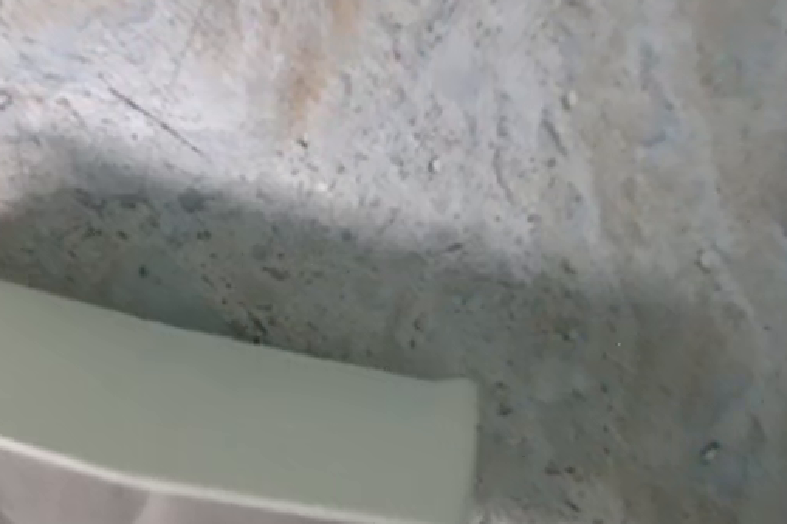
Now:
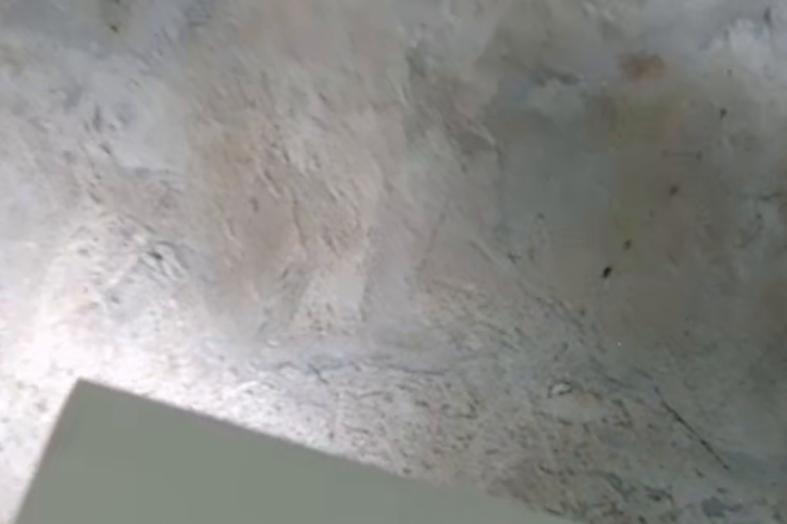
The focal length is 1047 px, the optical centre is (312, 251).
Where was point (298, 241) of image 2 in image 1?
out of view
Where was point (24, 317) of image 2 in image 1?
out of view
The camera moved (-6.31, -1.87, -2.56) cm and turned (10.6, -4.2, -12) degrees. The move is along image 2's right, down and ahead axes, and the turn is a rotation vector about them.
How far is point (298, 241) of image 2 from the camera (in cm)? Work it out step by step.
In image 1: out of view, so can't triangulate
Depth: about 16.6 cm
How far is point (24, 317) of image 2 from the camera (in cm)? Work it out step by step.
In image 1: out of view, so can't triangulate
Depth: about 18.1 cm
